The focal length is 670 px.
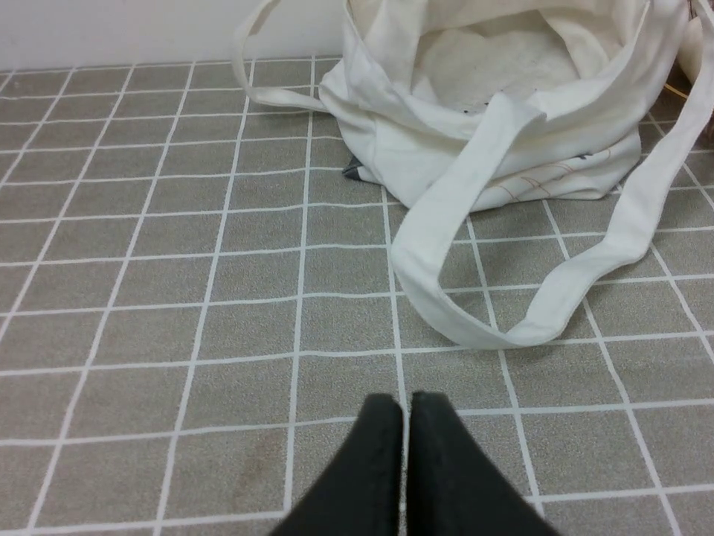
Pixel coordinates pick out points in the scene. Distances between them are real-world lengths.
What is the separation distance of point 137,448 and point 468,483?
0.23 metres

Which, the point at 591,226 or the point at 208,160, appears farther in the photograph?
the point at 208,160

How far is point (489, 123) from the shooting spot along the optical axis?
0.31 m

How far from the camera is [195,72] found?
534 mm

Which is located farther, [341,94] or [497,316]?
[341,94]

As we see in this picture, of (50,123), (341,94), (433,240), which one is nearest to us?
(433,240)

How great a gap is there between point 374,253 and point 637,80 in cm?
18.3

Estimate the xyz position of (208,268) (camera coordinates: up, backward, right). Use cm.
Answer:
(0.0, -35.9, -7.8)

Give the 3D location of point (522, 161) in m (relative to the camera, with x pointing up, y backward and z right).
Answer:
(0.060, -0.373, 0.093)

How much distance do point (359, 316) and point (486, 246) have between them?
8.6cm

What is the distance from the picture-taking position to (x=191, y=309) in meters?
0.34

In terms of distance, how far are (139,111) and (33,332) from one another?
0.21 m

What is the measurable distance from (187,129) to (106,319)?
180 millimetres

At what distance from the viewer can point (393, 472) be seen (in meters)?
0.09

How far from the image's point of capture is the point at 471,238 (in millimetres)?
370

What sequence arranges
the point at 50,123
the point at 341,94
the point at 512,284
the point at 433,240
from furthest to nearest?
the point at 50,123, the point at 341,94, the point at 512,284, the point at 433,240

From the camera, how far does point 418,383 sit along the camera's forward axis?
0.968ft

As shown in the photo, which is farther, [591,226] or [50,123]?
[50,123]

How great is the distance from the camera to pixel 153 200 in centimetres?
40.8

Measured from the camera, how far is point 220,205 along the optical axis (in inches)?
15.79

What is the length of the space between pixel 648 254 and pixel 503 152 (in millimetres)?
110

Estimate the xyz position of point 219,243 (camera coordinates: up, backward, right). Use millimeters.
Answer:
(13, -375, -75)

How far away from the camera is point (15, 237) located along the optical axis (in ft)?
1.26
